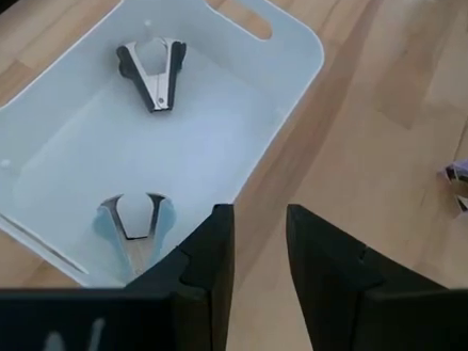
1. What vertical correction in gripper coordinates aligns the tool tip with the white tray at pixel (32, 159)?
The up/down offset of the white tray at pixel (32, 159) from the tool axis, in the gripper's frame, is 2.4 centimetres down.
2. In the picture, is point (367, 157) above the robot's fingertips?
Yes.
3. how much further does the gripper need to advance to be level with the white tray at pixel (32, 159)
The white tray at pixel (32, 159) is 12.6 centimetres ahead.
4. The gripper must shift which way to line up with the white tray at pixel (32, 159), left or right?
My answer: left.
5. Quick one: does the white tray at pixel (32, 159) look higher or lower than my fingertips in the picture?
In the picture, the white tray at pixel (32, 159) appears higher than the fingertips.
